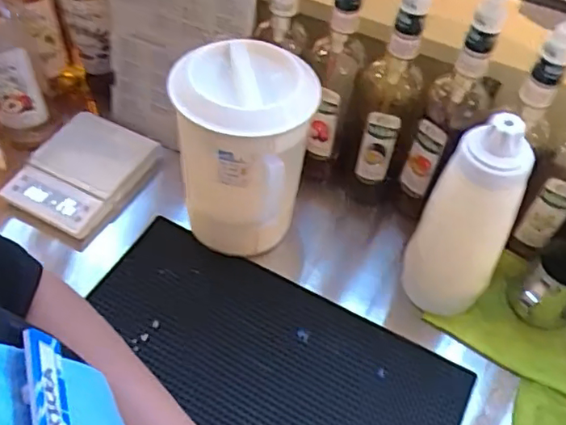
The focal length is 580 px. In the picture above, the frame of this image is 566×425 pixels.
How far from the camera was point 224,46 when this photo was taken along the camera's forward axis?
61.6 centimetres

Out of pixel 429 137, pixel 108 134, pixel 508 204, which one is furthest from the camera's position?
pixel 108 134

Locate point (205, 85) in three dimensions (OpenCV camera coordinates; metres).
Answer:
(-0.078, -0.128, 0.581)

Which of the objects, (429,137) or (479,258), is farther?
(429,137)

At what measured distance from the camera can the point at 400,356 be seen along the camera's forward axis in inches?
26.24

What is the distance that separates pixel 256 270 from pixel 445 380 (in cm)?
25.8

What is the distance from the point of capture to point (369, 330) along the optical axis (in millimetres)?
684

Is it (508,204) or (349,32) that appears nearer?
(508,204)

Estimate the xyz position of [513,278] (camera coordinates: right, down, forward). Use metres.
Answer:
(0.289, 0.083, 0.725)

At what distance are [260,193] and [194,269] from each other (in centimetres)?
16.2

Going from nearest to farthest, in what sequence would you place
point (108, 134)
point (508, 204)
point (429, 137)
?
point (508, 204)
point (429, 137)
point (108, 134)

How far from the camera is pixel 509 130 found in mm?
526

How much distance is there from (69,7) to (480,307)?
0.666m

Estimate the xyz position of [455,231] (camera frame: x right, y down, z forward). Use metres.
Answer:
(0.184, 0.020, 0.615)

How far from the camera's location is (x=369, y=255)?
2.699 feet

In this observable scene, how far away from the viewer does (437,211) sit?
61.3cm

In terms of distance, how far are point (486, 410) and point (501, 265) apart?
1.368 feet

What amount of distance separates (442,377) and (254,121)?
353 mm

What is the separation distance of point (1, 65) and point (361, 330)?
1.771ft

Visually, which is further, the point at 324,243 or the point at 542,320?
the point at 324,243

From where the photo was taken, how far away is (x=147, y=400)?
1.235 ft

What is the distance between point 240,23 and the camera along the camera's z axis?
68.8 cm

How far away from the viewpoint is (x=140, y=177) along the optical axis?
77.3 centimetres
